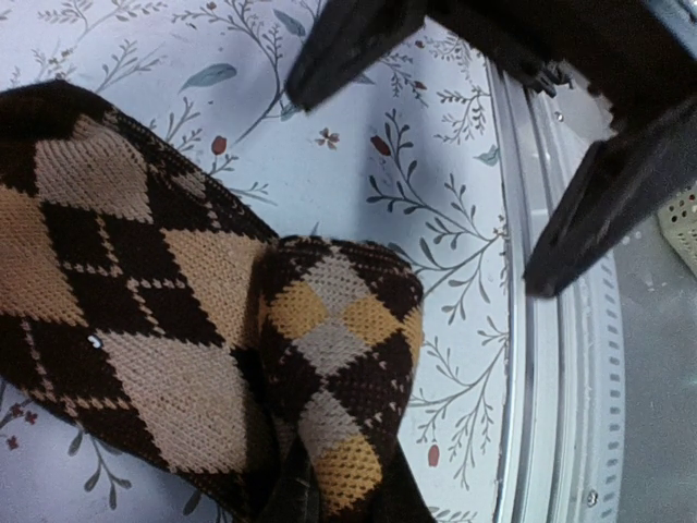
Less than 20 cm between the lens and the spot at pixel (96,165)? Return a boolean.

True

Which is closer to the camera if you compare the spot at pixel (58,311) and the spot at pixel (137,230)? Reply in plain English.

The spot at pixel (58,311) is closer.

Estimate depth: the spot at pixel (279,316). Reply in plain English.

Roughly 8.7 cm from the viewpoint.

quick q: the spot at pixel (391,397) under 3 cm from the cam? Return a boolean.

False

Compute the depth of the spot at pixel (78,452) in camera coordinates. Reply in plain English.

Its depth is about 7.3 cm.

